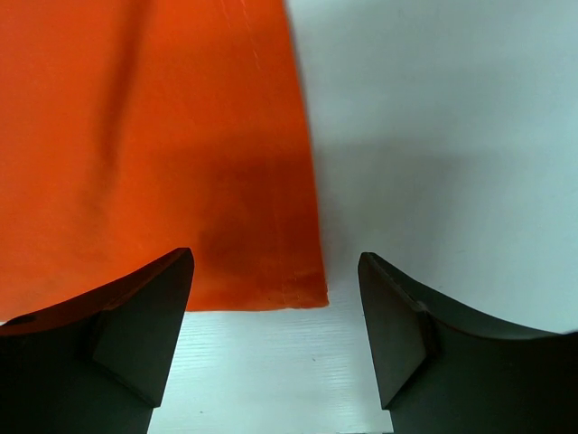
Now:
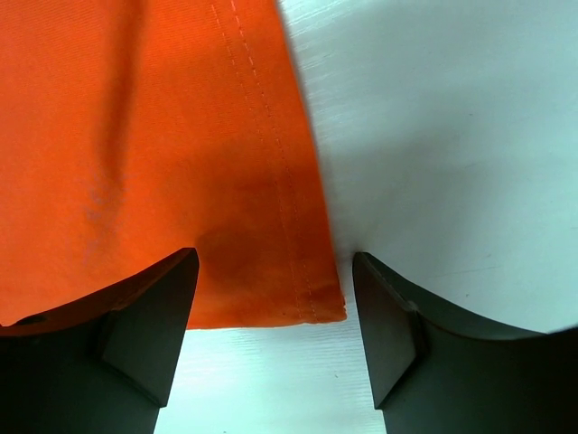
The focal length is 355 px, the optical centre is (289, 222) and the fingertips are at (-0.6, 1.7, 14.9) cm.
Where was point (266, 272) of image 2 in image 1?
[254, 259]
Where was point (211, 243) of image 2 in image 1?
[202, 230]
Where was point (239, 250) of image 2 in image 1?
[229, 238]
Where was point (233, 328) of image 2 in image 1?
[217, 311]
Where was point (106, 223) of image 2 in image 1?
[98, 205]
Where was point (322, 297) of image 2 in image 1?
[307, 284]
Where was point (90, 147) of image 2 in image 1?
[88, 131]
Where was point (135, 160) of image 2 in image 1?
[132, 144]
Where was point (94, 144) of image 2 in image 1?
[92, 127]
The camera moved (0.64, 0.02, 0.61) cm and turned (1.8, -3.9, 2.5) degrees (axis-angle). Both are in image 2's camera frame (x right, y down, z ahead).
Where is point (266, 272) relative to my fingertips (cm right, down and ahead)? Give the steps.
In image 1: (254, 259)
Lens distortion: small
Without the rotation = (254, 259) rotated by (-1.8, 3.9, -2.5) degrees = (280, 271)
Disparity in x = 280 - 266 = 14 px
Pixels from centre = 280 - 289 = -9 px
Depth = (focal length * move right - pixels from centre * move ahead) / disparity = (355 * 0.64 - (-9) * 0.61) / 14 = (227.2 - (-5.49)) / 14 = 232.69 / 14 = 16.6 cm
Right of the camera = (x - centre x) * depth / focal length = (266 - 289) * 16.6 / 355 = -1.1 cm
Down from the camera = (y - centre y) * depth / focal length = (272 - 222) * 16.6 / 355 = 2.3 cm
From the fingertips = (right, down, depth) - fingertips = (-1.1, 2.3, 16.6) - (-0.6, 1.7, 14.9) = (-0.5, 0.6, 1.7) cm
Would closing now pinch that exact spot? maybe
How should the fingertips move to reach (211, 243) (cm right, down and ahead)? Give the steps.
In image 1: (202, 230)
Lens distortion: small
Without the rotation = (202, 230) rotated by (-1.8, 3.9, -2.5) degrees = (228, 244)
Disparity in x = 228 - 211 = 17 px
Pixels from centre = 228 - 289 = -61 px
Depth = (focal length * move right - pixels from centre * move ahead) / disparity = (355 * 0.64 - (-61) * 0.61) / 17 = (227.2 - (-37.21)) / 17 = 264.41 / 17 = 15.6 cm
Right of the camera = (x - centre x) * depth / focal length = (211 - 289) * 15.6 / 355 = -3.4 cm
Down from the camera = (y - centre y) * depth / focal length = (243 - 222) * 15.6 / 355 = 0.9 cm
From the fingertips = (right, down, depth) - fingertips = (-3.4, 0.9, 15.6) - (-0.6, 1.7, 14.9) = (-2.8, -0.8, 0.7) cm
Would closing now pinch that exact spot? maybe
